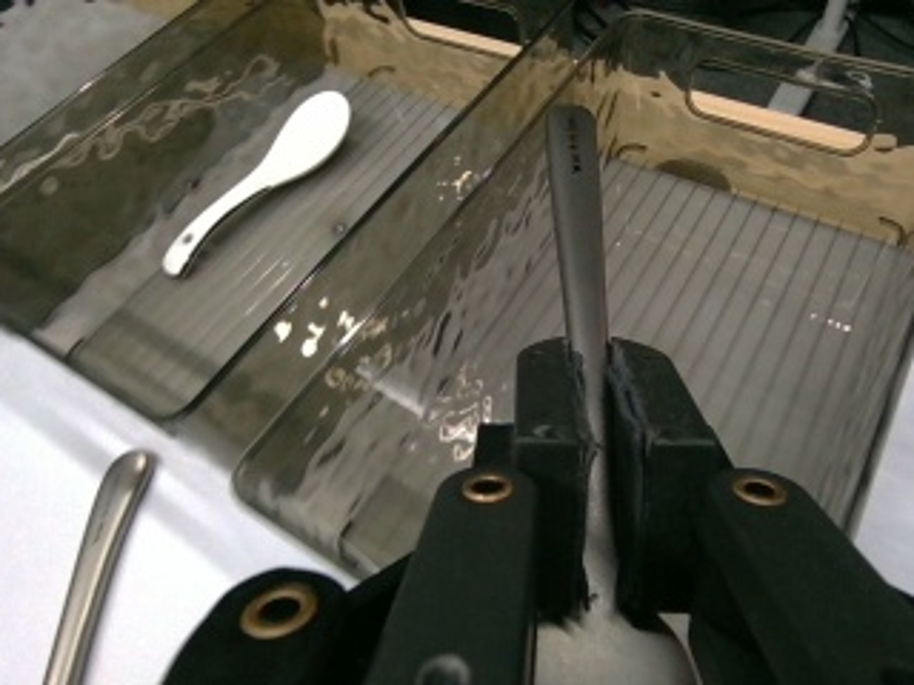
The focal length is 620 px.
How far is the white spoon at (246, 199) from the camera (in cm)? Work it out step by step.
Actual size ~ 13.5 cm
Endpoints: (171, 275), (346, 99)
Size in the image = sqrt((346 - 171)**2 + (275 - 99)**2) = 248 px
Depth = focal length * actual size / size in the image = 620 * 13.5 / 248 = 33.8 cm
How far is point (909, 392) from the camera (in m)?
0.245
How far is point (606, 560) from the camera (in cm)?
8.5
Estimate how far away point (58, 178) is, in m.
0.295
